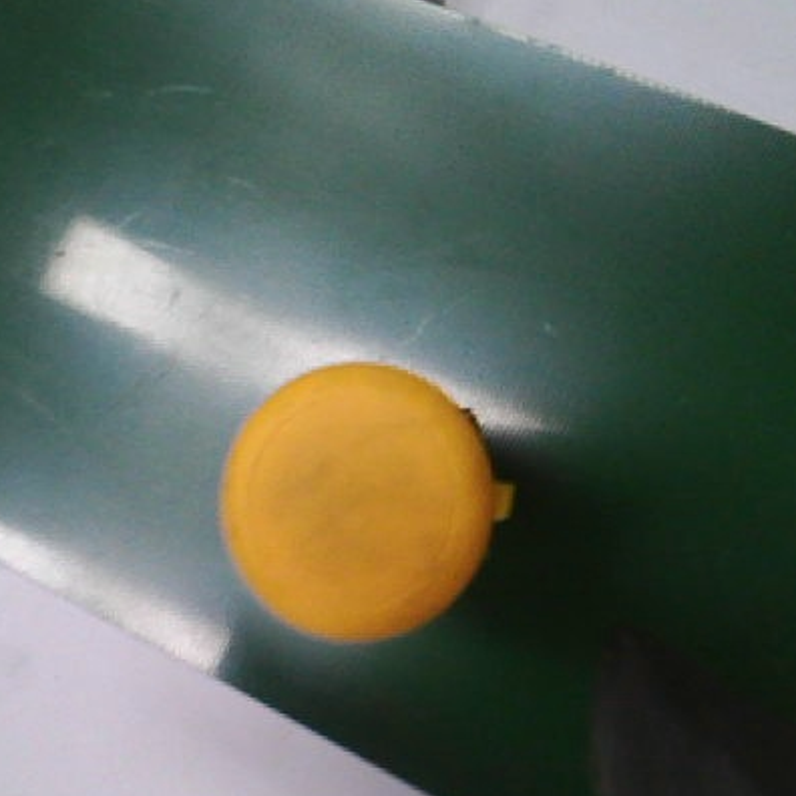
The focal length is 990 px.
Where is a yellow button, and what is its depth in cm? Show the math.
Pixel: (362, 495)
Endpoints: (261, 599), (456, 404)
Size in pixels = √((456 − 261)² + (599 − 404)²) = 276 px
True size ≈ 3.5 cm
Depth = focal length × true size ÷ size in pixels = 990 × 3.5 ÷ 276 = 12.6 cm
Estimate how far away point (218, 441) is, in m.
0.217
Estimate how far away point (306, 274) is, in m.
0.214
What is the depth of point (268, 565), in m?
0.125
